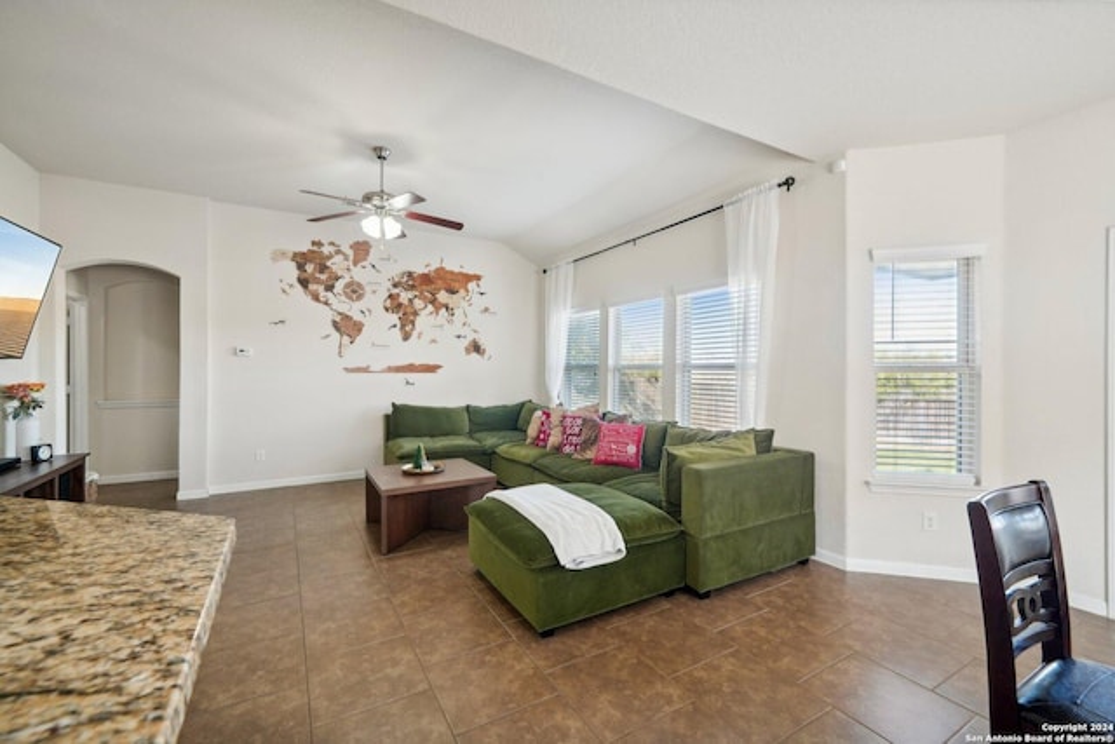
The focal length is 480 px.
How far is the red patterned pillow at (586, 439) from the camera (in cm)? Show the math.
Endpoints: (592, 417), (584, 460)
True size ≈ 40.4 cm
Size in pixels = √((592 - 584)² + (460 - 417)²) = 44 px
Distance from the camera = focal length · true size / size in pixels = 480 · 40.4 / 44 = 440.7 cm
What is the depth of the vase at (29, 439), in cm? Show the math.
Endpoints: (26, 416), (28, 461)
True size ≈ 31.8 cm
Size in pixels = √((28 - 26)² + (461 - 416)²) = 45 px
Distance from the camera = focal length · true size / size in pixels = 480 · 31.8 / 45 = 339.2 cm
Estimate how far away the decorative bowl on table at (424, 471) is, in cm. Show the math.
Endpoints: (401, 470), (444, 467)
True size ≈ 33.7 cm
Size in pixels = √((444 - 401)² + (470 - 467)²) = 43 px
Distance from the camera = focal length · true size / size in pixels = 480 · 33.7 / 43 = 376.2 cm
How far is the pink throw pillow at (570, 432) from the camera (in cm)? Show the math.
Endpoints: (572, 414), (569, 454)
True size ≈ 38.1 cm
Size in pixels = √((572 - 569)² + (454 - 414)²) = 40 px
Distance from the camera = focal length · true size / size in pixels = 480 · 38.1 / 40 = 457.2 cm
